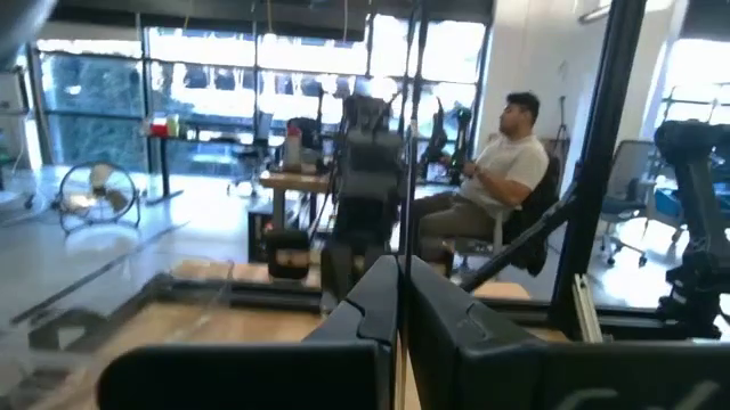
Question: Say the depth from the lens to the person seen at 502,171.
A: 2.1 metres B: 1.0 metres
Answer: A

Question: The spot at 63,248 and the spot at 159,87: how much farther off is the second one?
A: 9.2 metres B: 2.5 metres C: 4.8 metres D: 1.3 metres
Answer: D

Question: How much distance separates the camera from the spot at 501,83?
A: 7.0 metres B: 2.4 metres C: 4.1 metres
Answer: C

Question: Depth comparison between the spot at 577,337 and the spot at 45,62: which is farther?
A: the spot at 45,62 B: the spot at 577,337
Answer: A

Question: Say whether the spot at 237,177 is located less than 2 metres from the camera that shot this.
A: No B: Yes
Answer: A

